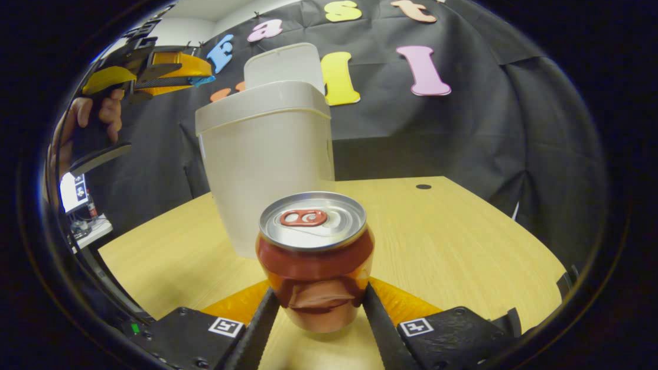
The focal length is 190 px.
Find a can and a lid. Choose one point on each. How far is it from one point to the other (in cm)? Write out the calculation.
Can: pixel (313, 244), depth ≈ 7.5 cm
Lid: pixel (313, 220), depth ≈ 8.9 cm
Offset in the image plane ≈ 0.9 cm
Depth offset = 8.9 - 7.5 = 1.4 cm
Total distance = √(offset in the image plane² + depth offset²) = √(0.9² + 1.4²) = 1.7 cm
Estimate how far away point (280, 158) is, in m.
0.23
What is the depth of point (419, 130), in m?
0.62
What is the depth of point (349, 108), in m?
0.67
